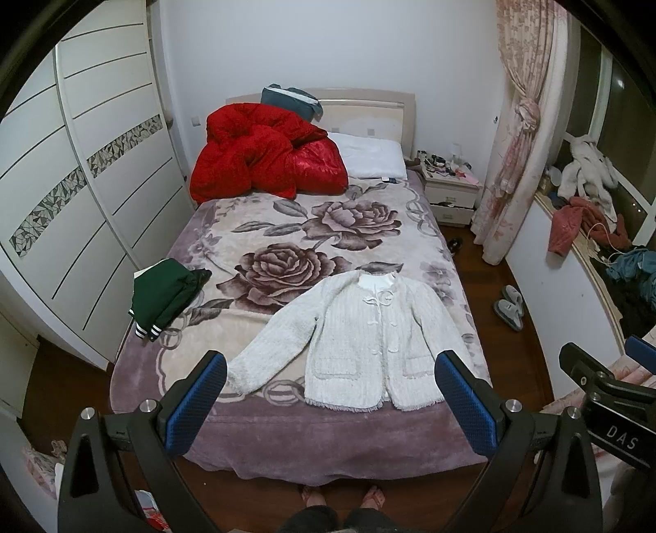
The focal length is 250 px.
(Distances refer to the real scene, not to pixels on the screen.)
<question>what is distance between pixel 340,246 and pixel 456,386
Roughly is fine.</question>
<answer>roughly 43 inches</answer>
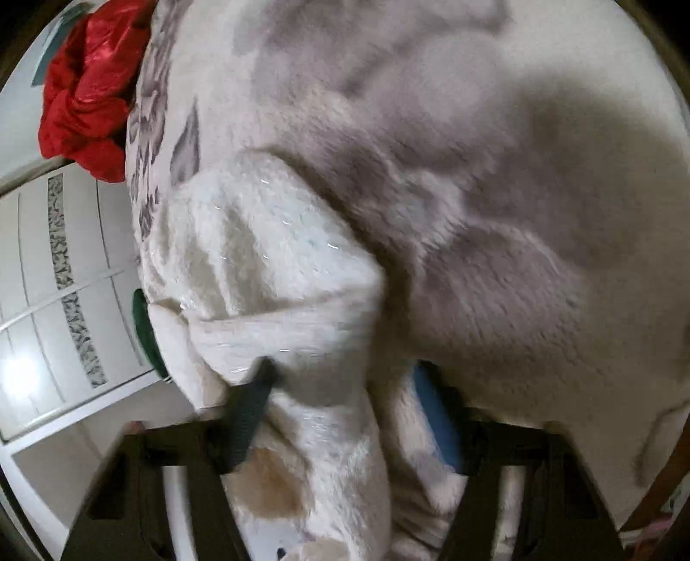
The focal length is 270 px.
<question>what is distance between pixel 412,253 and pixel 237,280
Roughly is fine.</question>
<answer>roughly 3 inches</answer>
